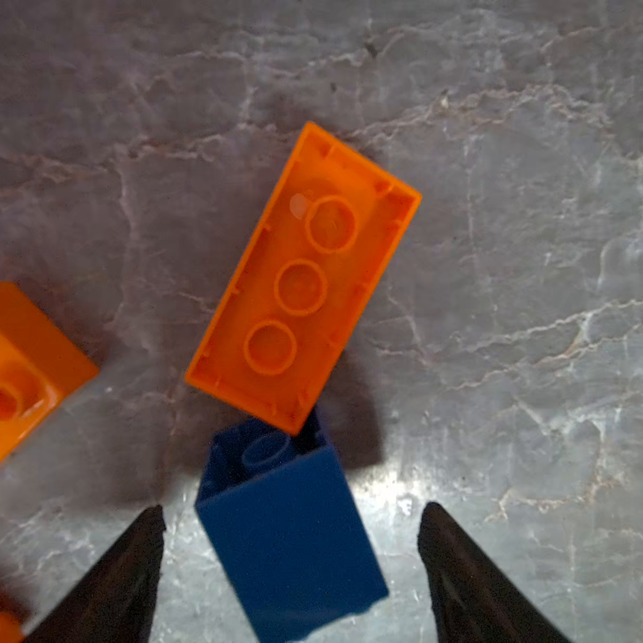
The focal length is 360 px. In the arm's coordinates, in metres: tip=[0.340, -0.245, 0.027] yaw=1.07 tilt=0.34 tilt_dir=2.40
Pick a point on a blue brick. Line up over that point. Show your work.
Blue brick: at (283, 545)
Spot straight below the gripper: (288, 528)
Offset right in the picture ≈ -0.002 m
Offset up in the picture ≈ 0.007 m, after correcting for the viewing angle (in raw pixels, the point is below the landing spot)
Picture right, in the arm's axes = (cos(yaw), sin(yaw)) = (cos(1.07), sin(1.07)) = (0.480, 0.877)
Picture up, in the arm's axes = (-sin(yaw), cos(yaw)) = (-0.877, 0.480)
Move = offset right · picture right + offset up · picture up = -0.002 · (0.480, 0.877) + 0.007 · (-0.877, 0.480) = (-0.007, 0.002) m
New position = tip + move = (0.340, -0.245) + (-0.007, 0.002) = (0.333, -0.243) m
Length of the move = √((-0.007)² + 0.002²) = 0.007 m
Lined up to begin with (within 0.02 m)? 0.007 < 0.02, so yes
